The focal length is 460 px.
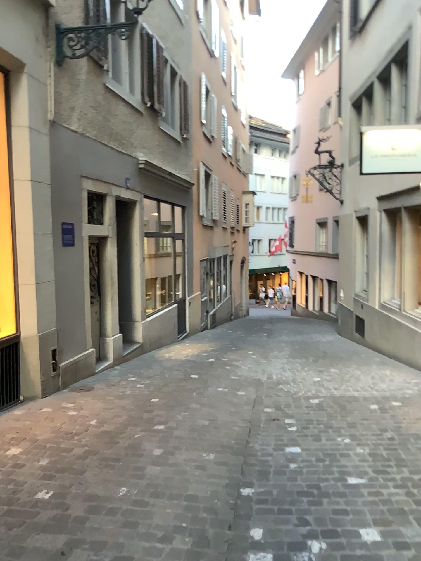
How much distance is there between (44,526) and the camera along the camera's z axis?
2.41 m

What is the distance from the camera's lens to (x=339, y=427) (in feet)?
13.1

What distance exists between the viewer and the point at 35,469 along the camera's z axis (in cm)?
308

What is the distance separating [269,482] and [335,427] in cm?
123

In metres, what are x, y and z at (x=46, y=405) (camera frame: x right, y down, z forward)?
(-1.58, 1.27, 4.50)

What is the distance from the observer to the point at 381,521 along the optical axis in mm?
2500

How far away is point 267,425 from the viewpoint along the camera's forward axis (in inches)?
162

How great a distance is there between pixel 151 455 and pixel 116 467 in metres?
0.29

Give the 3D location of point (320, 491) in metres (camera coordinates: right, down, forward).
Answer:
(0.68, 1.33, 2.86)

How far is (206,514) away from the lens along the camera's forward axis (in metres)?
2.57

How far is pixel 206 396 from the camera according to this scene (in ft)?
16.4

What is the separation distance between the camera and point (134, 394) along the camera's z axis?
195 inches

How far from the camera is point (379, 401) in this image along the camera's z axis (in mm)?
4762

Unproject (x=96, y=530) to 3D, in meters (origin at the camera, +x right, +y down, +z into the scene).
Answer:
(-0.58, 1.32, 2.38)
